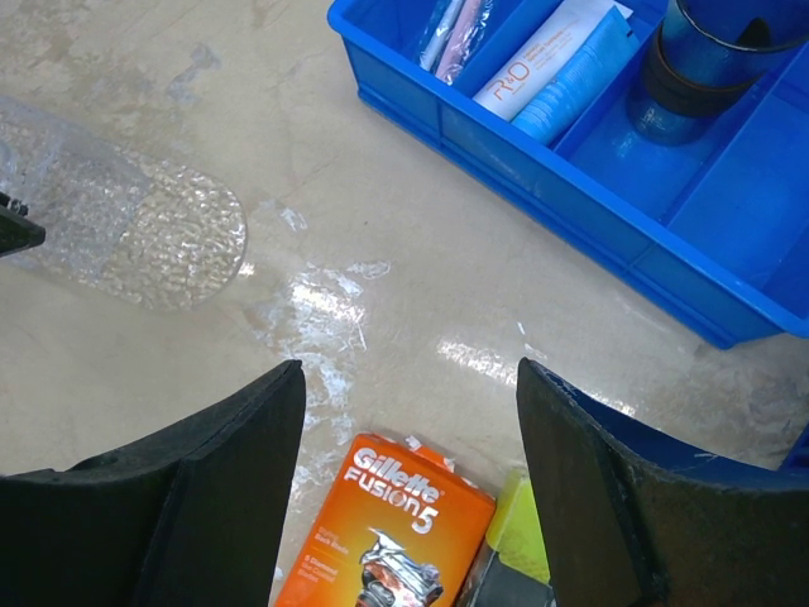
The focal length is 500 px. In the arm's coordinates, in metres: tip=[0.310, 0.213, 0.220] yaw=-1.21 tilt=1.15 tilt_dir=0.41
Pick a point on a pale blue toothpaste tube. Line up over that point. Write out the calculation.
Pale blue toothpaste tube: pixel (608, 49)
Where the gripper would land: (445, 414)
Gap right in the image ≈ 0.127 m
Gap up in the image ≈ 0.258 m
Image right, in the arm's axes = (cos(yaw), sin(yaw)) = (cos(-1.21), sin(-1.21)) = (0.353, -0.936)
Image up, in the arm's axes = (-sin(yaw), cos(yaw)) = (0.936, 0.353)
Move = gap right × image right + gap up × image up = 0.127 × (0.353, -0.936) + 0.258 × (0.936, 0.353) = (0.286, -0.028) m
Goal = tip + move = (0.310, 0.213) + (0.286, -0.028) = (0.596, 0.185) m
Distance to move = √(0.286² + (-0.028)²) = 0.287 m
Lined up already (within 0.02 m)? 0.287 ≥ 0.02, so no
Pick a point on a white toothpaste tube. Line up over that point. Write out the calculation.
White toothpaste tube: pixel (523, 76)
Where the gripper would land: (445, 414)
Gap right in the image ≈ 0.064 m
Gap up in the image ≈ 0.234 m
Image right, in the arm's axes = (cos(yaw), sin(yaw)) = (cos(-1.21), sin(-1.21)) = (0.353, -0.936)
Image up, in the arm's axes = (-sin(yaw), cos(yaw)) = (0.936, 0.353)
Move = gap right × image right + gap up × image up = 0.064 × (0.353, -0.936) + 0.234 × (0.936, 0.353) = (0.242, 0.023) m
Goal = tip + move = (0.310, 0.213) + (0.242, 0.023) = (0.552, 0.236) m
Distance to move = √(0.242² + 0.023²) = 0.243 m
Lined up already (within 0.02 m)? 0.243 ≥ 0.02, so no
